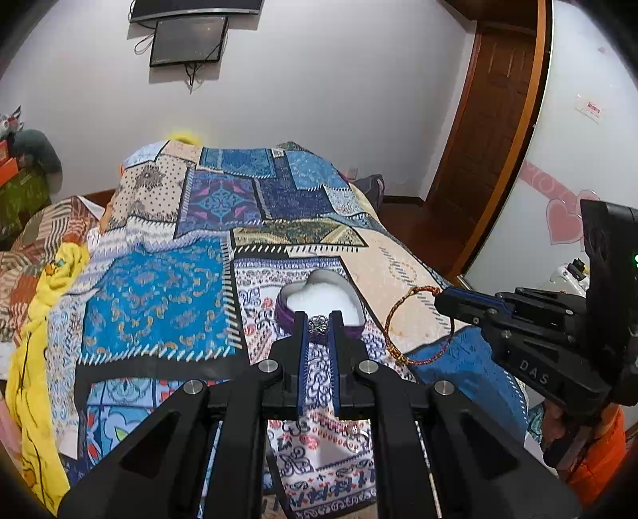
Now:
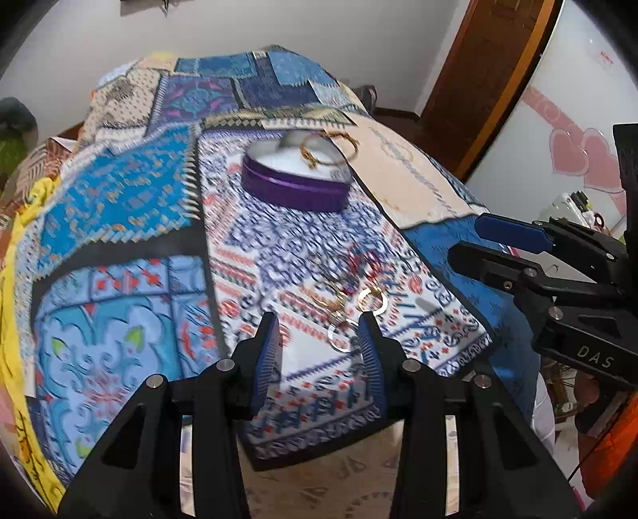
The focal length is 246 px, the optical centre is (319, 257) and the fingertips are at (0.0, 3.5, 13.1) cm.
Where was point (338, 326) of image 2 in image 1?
[353, 435]
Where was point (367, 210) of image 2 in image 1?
[376, 341]
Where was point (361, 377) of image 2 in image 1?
[368, 468]
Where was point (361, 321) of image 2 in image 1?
[369, 431]
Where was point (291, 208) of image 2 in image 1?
[317, 343]
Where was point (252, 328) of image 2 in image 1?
[290, 436]
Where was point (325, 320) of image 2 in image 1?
[343, 431]
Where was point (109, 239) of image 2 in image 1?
[164, 355]
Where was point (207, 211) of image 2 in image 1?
[248, 341]
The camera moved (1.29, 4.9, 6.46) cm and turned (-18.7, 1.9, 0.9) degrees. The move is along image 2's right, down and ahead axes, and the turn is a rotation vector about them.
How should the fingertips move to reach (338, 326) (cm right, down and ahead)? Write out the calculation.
Same point in image 1: (353, 435)
Lens distortion: too large to triangulate
Estimated depth ≈ 15.2 cm
Right of the camera = (x - centre x) · depth / focal length = (338 - 319) · 15.2 / 246 = 1.2 cm
Down from the camera = (y - centre y) · depth / focal length = (326 - 257) · 15.2 / 246 = 4.3 cm
From the fingertips = (right, down, depth) - fingertips = (1.2, 4.3, 15.2) - (0.0, 3.5, 13.1) = (1.2, 0.8, 2.1) cm
Between the fingers? no
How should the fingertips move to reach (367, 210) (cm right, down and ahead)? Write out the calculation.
Same point in image 1: (376, 341)
Lens distortion: too large to triangulate
Estimated depth ≈ 22.7 cm
Right of the camera = (x - centre x) · depth / focal length = (367 - 319) · 22.7 / 246 = 4.4 cm
Down from the camera = (y - centre y) · depth / focal length = (210 - 257) · 22.7 / 246 = -4.3 cm
From the fingertips = (right, down, depth) - fingertips = (4.4, -4.3, 22.7) - (0.0, 3.5, 13.1) = (4.4, -7.8, 9.6) cm
Between the fingers? no
